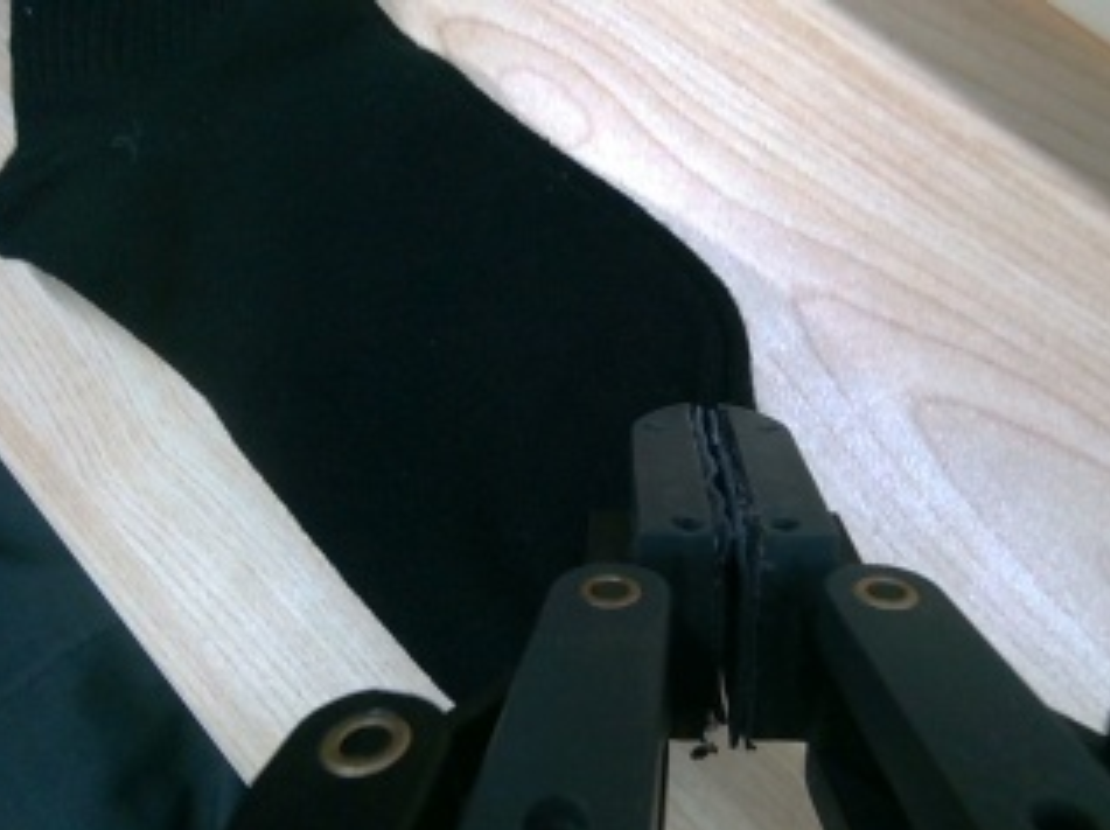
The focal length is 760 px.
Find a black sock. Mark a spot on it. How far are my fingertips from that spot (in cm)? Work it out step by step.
Where the fingertips would meet: at (699, 464), depth: about 11.2 cm
Black sock: at (425, 309), depth: about 13.5 cm
Ahead = object depth - fingertip depth = 13.5 - 11.2 = 2.3 cm
Right of the fingertips: about -4.7 cm
Down from the fingertips: about -2.6 cm
Total distance = sqrt(ahead^2 + right^2 + down^2) = sqrt(2.3^2 + (-4.7)^2 + (-2.6)^2) = 5.8 cm
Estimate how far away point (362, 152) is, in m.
0.15
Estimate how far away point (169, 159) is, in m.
0.16
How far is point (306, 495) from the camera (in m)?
0.14
